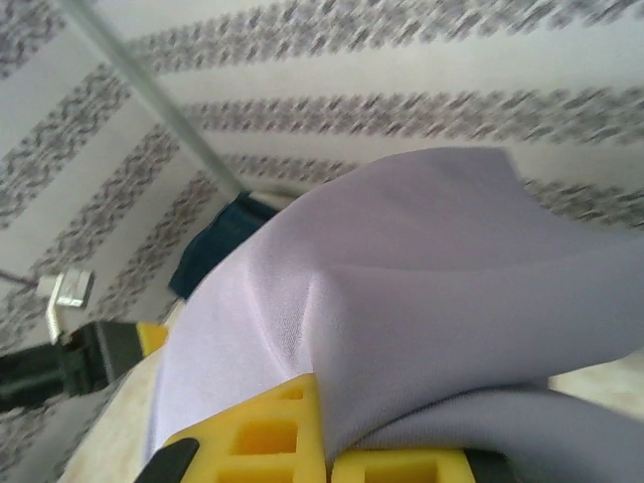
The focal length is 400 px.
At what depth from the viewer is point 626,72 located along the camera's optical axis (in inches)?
13.41

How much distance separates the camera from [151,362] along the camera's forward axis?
744 millimetres

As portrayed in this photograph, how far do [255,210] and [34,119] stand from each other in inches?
14.60

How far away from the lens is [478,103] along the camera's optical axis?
1.441 ft

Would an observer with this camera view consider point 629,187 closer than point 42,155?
Yes

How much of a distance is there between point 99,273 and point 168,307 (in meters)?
0.176

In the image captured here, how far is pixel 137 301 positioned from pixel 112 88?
1.347ft

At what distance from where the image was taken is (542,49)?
358mm

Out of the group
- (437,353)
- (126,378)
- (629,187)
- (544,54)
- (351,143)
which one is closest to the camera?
(437,353)

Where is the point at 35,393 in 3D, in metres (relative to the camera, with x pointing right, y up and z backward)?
(-0.271, -0.140, -0.370)

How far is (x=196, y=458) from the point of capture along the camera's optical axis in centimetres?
5.8

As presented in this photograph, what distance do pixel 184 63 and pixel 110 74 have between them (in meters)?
0.151

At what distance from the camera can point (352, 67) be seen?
484mm

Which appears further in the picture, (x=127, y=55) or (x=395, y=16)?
(x=127, y=55)

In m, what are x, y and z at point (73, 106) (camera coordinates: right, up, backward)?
(-0.413, 0.232, -0.652)

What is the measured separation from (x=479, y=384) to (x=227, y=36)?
1.917 ft

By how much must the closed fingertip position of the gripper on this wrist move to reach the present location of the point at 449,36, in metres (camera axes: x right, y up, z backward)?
(0.126, 0.244, -0.298)

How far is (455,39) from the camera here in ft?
1.283

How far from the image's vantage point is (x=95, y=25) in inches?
25.11

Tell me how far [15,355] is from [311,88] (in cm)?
46.2

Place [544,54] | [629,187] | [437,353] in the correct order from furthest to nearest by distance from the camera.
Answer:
1. [629,187]
2. [544,54]
3. [437,353]

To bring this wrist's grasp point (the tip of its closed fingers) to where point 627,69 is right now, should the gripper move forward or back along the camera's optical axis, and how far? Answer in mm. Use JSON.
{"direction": "forward", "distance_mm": 245}

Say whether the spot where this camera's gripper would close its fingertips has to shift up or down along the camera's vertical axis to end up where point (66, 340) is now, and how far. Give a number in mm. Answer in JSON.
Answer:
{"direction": "down", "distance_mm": 55}

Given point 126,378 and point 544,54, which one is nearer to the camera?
point 544,54

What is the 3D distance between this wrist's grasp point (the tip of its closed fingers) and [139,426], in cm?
71.3

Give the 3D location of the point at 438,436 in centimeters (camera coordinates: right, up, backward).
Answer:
(1.8, -3.0, -6.2)

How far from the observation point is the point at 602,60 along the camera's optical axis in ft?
1.123
